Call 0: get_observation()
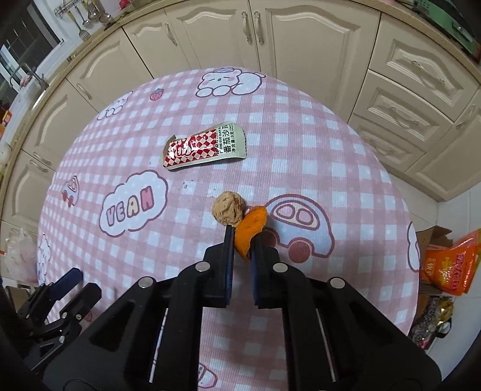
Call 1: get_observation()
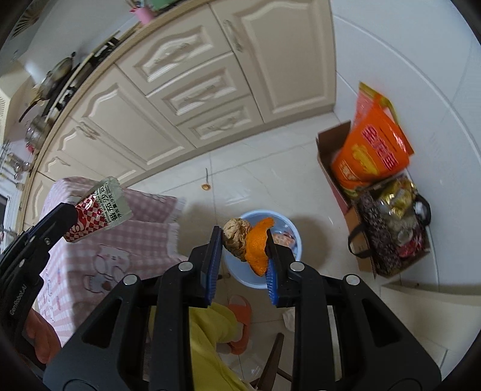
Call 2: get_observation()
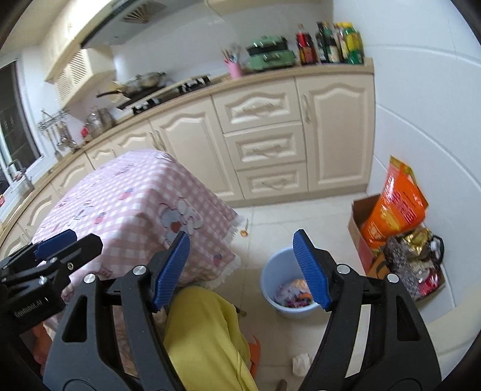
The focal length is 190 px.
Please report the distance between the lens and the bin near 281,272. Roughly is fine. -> The camera is 660 mm from the bin near 281,272.
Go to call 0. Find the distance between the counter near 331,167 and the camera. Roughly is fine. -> Looks like 134 mm.
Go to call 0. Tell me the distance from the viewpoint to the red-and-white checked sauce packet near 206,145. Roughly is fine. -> Roughly 151 mm.
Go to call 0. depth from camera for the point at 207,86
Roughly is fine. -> Approximately 196 mm.
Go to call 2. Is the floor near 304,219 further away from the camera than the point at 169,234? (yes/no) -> yes
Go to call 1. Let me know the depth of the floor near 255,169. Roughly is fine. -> Around 947 mm.
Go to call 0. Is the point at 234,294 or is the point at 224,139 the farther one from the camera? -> The more distant is the point at 224,139.
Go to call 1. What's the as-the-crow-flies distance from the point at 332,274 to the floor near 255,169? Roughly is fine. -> About 624 mm.
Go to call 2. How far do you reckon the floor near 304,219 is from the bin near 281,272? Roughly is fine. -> They're about 445 mm apart.
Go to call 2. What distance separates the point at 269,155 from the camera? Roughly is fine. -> Depth: 973 mm.
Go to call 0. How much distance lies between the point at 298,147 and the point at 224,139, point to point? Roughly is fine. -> Just about 61 mm.
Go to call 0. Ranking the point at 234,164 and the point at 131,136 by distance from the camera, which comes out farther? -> The point at 131,136 is deeper.
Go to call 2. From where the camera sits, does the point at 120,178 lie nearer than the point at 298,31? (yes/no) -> yes
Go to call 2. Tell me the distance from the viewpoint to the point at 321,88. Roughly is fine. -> I'd say 715 mm.
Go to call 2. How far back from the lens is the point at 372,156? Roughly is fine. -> About 865 mm from the camera.
